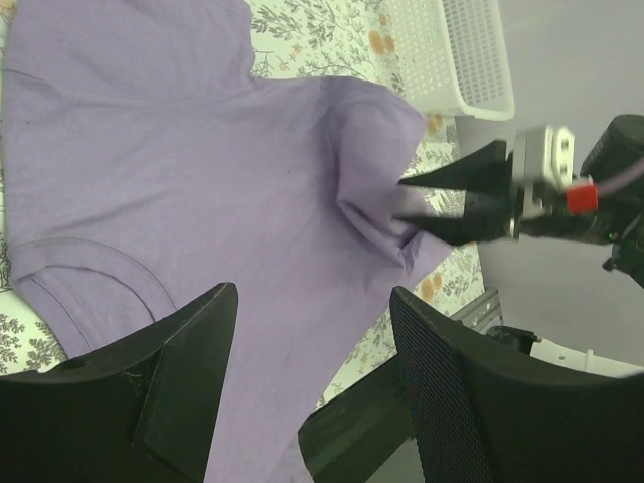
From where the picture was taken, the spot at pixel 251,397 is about 387 mm away.
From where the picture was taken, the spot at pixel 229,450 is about 365 mm away.
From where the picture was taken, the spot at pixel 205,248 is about 369 mm away.
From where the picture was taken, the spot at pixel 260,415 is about 394 mm away.
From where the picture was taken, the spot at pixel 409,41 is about 633 mm away.
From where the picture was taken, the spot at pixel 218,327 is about 124 mm away.
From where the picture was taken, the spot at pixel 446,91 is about 580 mm away.
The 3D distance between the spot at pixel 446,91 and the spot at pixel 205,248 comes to 430 mm.
